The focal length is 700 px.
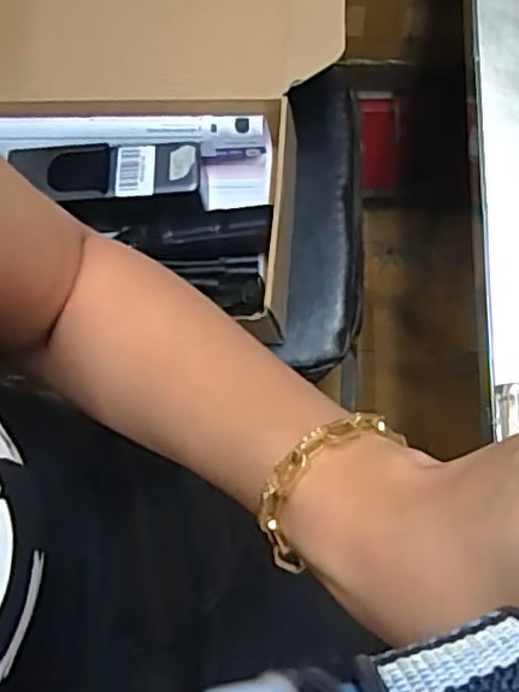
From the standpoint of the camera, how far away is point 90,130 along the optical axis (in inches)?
24.59

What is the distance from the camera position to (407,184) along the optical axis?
1201 mm

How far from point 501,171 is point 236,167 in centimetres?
33.0

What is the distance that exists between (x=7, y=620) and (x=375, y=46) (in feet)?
2.731

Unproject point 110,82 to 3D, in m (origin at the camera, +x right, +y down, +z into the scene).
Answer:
(-0.157, -0.295, 0.777)

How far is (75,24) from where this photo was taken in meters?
0.757

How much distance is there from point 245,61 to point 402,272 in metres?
0.584

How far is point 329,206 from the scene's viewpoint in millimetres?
635

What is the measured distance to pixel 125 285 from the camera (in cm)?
30.7

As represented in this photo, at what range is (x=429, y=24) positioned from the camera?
809 mm

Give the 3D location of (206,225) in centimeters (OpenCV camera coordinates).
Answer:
(-4.2, -11.2, 63.2)

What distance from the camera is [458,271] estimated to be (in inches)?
47.01

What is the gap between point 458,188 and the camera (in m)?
1.194

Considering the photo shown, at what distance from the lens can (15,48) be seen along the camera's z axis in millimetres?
767

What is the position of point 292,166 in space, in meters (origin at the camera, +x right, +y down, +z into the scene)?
(0.032, -0.164, 0.611)
